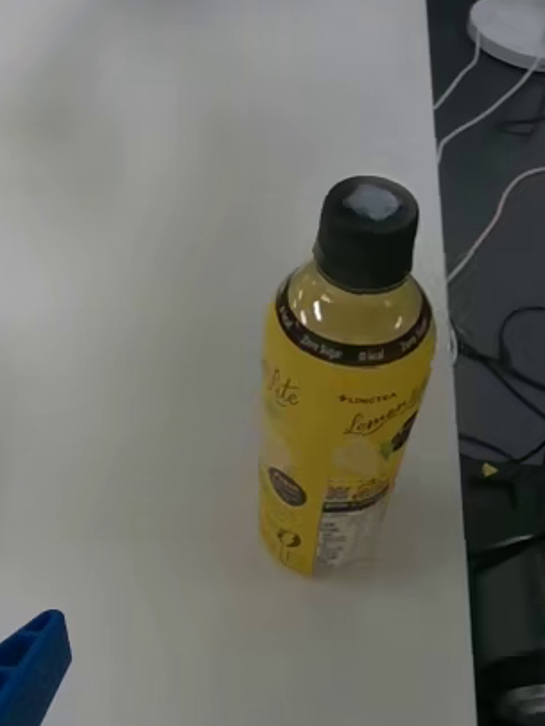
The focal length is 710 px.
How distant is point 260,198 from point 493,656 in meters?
0.517

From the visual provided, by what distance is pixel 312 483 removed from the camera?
284 mm

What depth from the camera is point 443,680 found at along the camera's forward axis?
1.048 ft

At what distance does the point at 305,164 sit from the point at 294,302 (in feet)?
1.238

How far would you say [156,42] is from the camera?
0.715 meters

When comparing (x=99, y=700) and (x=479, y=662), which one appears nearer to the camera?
(x=99, y=700)

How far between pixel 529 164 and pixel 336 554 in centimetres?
183.5

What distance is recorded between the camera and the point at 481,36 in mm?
2309

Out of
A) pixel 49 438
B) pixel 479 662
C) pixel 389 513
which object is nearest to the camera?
pixel 389 513

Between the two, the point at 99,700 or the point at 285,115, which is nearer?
the point at 99,700

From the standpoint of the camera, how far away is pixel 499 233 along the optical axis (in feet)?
5.645

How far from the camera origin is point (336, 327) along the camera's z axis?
0.759ft

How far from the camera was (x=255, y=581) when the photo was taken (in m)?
0.352

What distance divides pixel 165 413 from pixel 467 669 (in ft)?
0.719

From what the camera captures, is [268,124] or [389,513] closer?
[389,513]

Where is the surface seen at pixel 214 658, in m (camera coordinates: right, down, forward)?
(-0.028, 0.140, 0.326)

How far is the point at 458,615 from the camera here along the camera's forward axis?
341mm

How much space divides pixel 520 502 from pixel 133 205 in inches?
28.25

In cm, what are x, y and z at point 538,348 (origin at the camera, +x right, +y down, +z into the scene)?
(56.6, -3.1, 146.8)

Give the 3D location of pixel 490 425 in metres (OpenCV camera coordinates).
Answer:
(0.422, 0.121, 1.333)

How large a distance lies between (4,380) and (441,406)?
264 mm

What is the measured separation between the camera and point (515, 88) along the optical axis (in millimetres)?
2157

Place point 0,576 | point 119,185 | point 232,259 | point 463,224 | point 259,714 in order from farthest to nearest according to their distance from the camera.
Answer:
point 463,224 → point 119,185 → point 232,259 → point 0,576 → point 259,714
